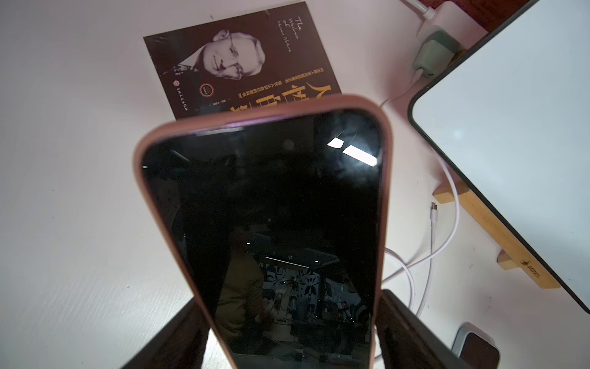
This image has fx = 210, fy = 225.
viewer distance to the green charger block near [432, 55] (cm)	30.4
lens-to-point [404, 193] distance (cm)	30.7
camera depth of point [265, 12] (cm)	27.0
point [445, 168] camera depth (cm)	27.6
